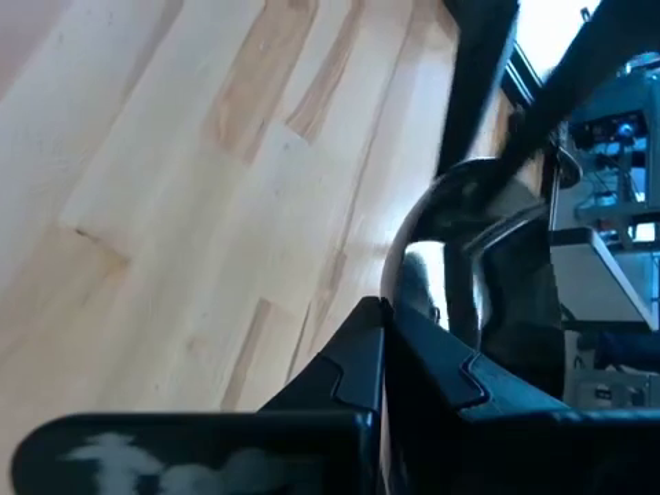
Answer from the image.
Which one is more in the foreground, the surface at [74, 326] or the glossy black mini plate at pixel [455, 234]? the glossy black mini plate at pixel [455, 234]
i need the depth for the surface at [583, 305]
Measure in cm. ~48.7cm
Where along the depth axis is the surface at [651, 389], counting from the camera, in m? ~2.643m
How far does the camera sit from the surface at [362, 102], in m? ~0.404m
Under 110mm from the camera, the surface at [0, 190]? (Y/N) N
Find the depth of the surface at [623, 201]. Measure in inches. ~126.5in
